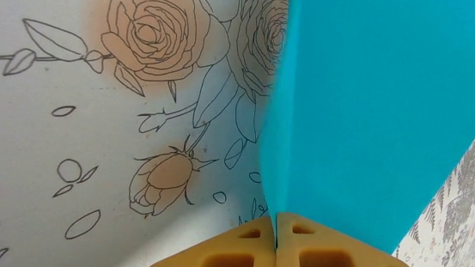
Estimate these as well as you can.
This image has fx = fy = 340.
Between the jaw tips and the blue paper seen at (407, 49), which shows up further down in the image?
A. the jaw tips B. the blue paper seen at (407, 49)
A.
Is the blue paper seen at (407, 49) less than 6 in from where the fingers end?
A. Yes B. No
A.
